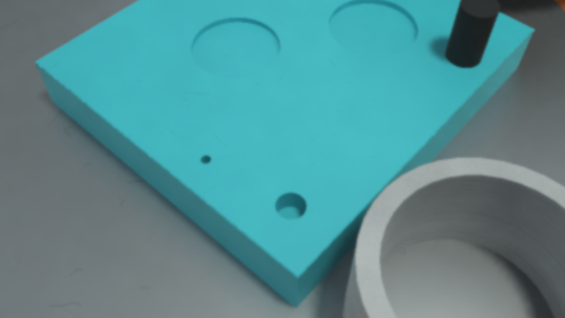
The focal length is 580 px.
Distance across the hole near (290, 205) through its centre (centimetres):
1.2
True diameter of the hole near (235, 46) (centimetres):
4.3
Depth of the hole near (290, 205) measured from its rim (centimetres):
1.1
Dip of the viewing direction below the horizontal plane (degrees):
53
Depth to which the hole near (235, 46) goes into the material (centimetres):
0.3
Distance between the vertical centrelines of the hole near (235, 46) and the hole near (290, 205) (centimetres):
9.4
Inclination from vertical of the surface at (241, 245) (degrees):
0
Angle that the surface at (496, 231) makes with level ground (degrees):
90
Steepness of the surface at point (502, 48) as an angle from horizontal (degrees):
1
